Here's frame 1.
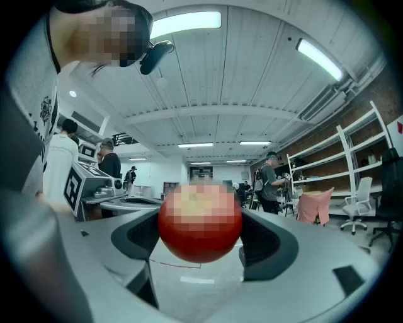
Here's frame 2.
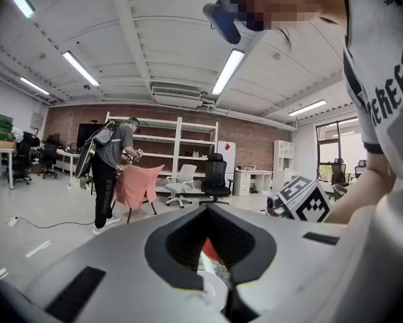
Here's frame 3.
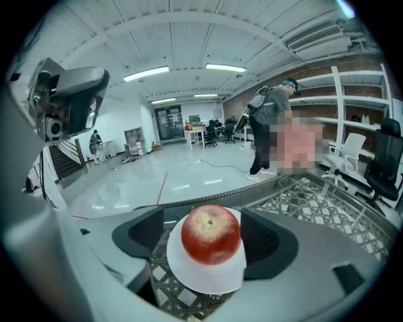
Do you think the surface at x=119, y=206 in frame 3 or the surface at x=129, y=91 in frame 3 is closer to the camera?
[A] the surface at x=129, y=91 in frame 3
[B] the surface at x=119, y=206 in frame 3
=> [B]
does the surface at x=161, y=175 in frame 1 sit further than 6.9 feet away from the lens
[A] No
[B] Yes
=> [B]
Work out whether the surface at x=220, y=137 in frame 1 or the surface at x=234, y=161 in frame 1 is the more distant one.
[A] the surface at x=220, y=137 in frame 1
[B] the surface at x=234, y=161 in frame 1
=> [B]
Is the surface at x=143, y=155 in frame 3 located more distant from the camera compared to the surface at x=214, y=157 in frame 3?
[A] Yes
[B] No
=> [A]
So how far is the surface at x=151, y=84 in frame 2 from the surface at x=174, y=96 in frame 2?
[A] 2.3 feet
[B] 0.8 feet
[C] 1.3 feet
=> [A]
